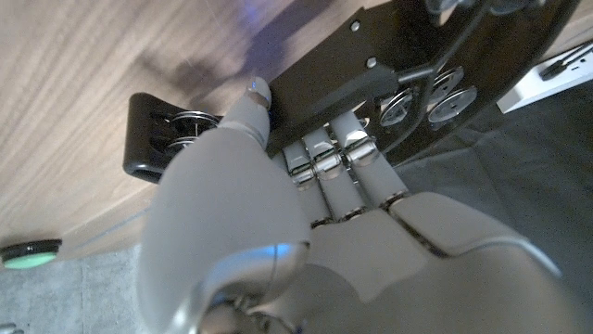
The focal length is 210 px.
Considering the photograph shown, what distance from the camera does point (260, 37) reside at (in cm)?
15.2

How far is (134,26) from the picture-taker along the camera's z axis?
0.121m

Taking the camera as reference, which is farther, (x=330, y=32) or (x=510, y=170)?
(x=510, y=170)

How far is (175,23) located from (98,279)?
1074mm

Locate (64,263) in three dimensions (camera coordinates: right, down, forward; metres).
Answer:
(-0.829, 0.302, 0.751)

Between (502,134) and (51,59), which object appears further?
(502,134)

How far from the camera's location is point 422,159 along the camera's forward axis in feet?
1.515

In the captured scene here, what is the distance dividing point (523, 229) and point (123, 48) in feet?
1.995

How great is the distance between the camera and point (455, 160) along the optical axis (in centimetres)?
43.4

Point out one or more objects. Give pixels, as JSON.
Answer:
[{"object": "small green button", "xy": [27, 252]}]

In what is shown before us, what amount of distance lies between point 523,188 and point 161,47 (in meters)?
0.582

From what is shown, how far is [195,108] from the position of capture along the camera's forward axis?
0.201 meters

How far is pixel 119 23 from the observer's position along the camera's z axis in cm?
11.7

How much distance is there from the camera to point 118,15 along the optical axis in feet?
0.372

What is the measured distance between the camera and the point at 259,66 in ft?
0.578

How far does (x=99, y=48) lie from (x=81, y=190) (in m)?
0.254

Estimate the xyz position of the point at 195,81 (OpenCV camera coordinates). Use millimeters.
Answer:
(-80, -70, 171)
